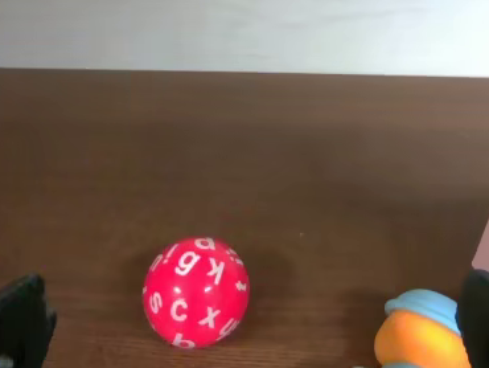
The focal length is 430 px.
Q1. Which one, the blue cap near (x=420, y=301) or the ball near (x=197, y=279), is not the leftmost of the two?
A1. the blue cap

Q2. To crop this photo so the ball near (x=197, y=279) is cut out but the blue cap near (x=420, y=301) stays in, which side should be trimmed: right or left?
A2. left

